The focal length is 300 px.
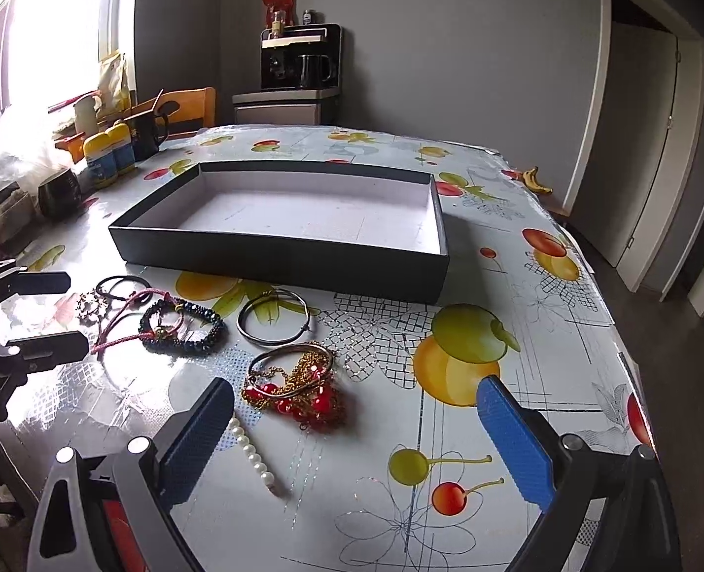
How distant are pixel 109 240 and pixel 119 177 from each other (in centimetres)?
31.5

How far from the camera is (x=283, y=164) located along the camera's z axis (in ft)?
1.069

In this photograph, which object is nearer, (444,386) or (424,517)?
(424,517)

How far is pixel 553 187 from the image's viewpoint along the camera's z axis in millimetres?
1295

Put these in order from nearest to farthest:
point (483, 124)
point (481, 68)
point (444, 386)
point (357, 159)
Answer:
point (444, 386) → point (357, 159) → point (481, 68) → point (483, 124)

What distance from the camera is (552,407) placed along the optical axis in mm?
143

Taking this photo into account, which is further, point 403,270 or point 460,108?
point 460,108

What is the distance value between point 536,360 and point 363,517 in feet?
0.477

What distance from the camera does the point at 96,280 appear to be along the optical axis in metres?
0.217

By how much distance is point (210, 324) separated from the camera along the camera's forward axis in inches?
7.34

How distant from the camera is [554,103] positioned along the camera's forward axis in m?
1.029

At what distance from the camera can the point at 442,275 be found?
18.9cm

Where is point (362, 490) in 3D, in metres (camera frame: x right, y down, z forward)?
(0.005, 0.091, 0.113)

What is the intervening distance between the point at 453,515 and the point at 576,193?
5.764ft

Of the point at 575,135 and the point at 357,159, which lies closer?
the point at 357,159

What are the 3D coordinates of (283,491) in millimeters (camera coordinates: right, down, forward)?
(-31, 91, 110)

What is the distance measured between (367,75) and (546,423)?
5.024ft

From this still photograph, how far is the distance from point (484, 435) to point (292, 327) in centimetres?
13.1

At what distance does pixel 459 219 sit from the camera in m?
0.314

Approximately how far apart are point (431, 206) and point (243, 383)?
23.2 cm

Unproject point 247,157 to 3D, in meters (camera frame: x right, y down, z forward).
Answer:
(-0.183, -0.228, 0.479)

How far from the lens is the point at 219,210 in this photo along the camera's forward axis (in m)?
0.307

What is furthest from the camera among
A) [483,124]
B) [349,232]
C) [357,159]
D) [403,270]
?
[483,124]
